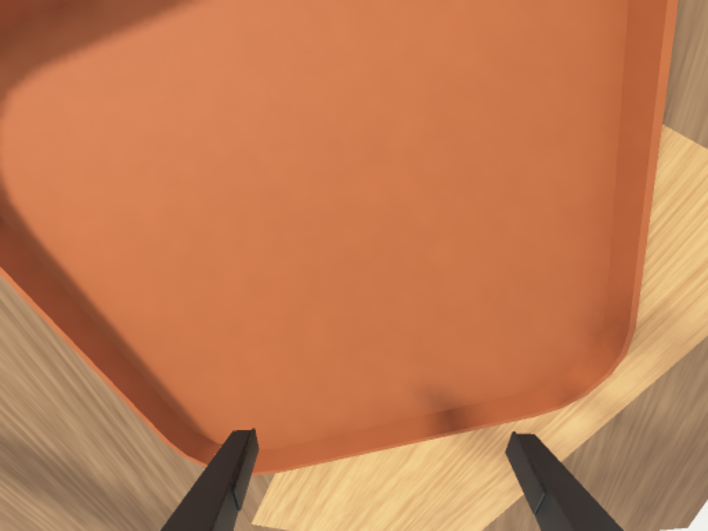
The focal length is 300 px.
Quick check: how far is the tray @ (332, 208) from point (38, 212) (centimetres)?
14.0
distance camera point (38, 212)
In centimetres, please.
14.2
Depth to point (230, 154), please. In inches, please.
5.2
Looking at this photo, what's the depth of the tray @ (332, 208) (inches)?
5.7
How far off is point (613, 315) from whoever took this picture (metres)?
0.170
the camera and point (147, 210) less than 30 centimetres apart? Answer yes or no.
yes
